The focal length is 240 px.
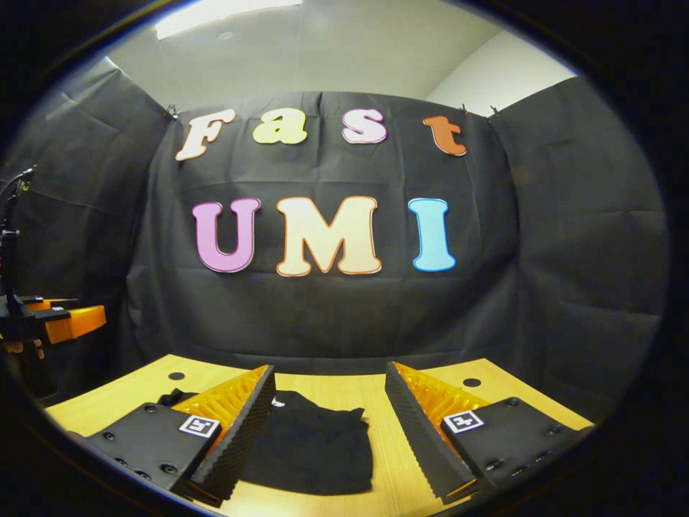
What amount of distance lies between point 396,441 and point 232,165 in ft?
3.672

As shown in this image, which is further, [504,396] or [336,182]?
[336,182]

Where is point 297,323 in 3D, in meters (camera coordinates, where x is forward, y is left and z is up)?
(0.790, 0.163, -0.257)

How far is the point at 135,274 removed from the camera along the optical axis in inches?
27.84

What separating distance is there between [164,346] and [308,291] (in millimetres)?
731

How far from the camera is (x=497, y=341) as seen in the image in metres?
0.826

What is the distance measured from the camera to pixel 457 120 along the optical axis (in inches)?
35.92

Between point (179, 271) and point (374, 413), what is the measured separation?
877 millimetres

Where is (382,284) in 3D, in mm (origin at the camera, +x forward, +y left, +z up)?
(806, -134, -100)

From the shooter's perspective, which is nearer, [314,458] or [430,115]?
[314,458]

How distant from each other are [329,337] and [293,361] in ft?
0.569

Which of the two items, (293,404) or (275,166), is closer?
(293,404)

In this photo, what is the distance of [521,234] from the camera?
836mm

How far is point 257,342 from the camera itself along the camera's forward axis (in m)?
0.776

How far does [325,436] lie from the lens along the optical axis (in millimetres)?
313

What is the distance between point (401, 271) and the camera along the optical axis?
2.663 feet

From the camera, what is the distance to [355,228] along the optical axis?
81.7 cm

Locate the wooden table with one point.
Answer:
[385, 460]
